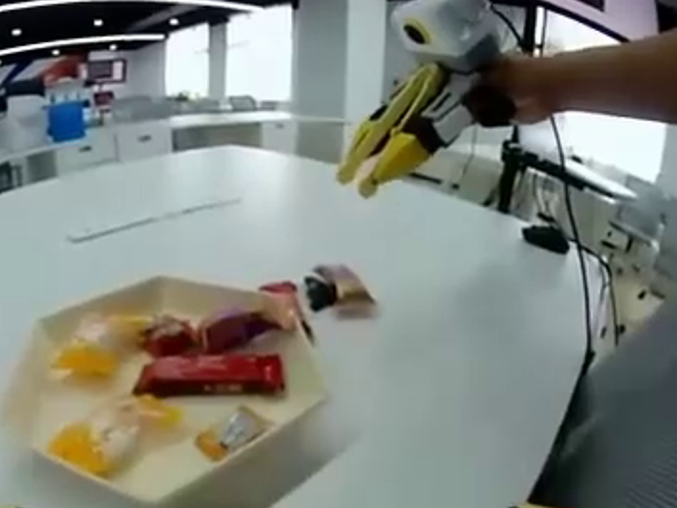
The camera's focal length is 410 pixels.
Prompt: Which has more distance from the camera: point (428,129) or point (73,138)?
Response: point (73,138)

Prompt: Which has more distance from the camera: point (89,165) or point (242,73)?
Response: point (242,73)

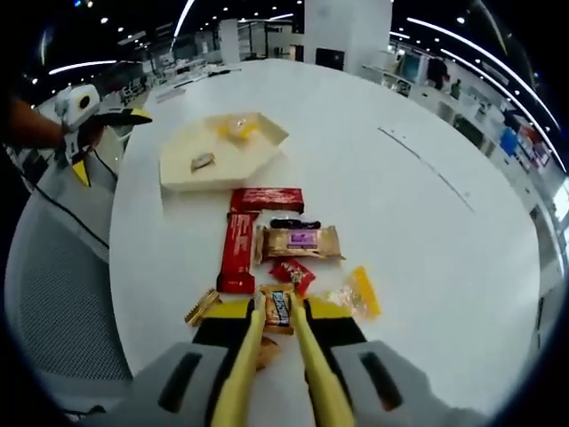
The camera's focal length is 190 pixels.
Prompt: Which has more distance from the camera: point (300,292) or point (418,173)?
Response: point (418,173)

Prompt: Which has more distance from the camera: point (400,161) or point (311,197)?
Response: point (400,161)

